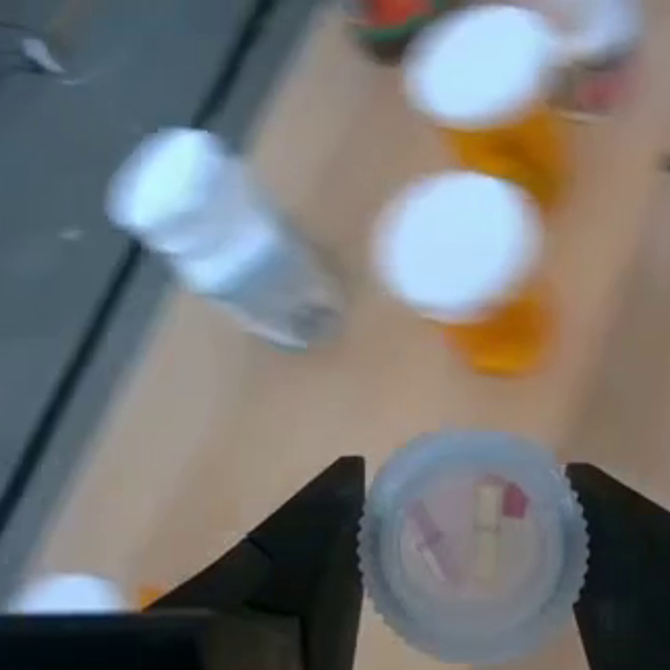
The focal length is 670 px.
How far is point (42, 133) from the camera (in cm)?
168.0
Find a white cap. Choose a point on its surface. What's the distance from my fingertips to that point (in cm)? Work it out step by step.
Where the fingertips would meet: at (474, 498), depth ≈ 11.0 cm
White cap: at (459, 220), depth ≈ 19.8 cm
Ahead = object depth - fingertip depth = 19.8 - 11.0 = 8.8 cm
Right of the fingertips ≈ 0.4 cm
Down from the fingertips ≈ -6.6 cm
Distance = √(ahead² + right² + down²) = √(8.8² + 0.4² + (-6.6)²) = 11.0 cm
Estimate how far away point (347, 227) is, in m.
0.300
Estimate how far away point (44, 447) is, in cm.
131.1
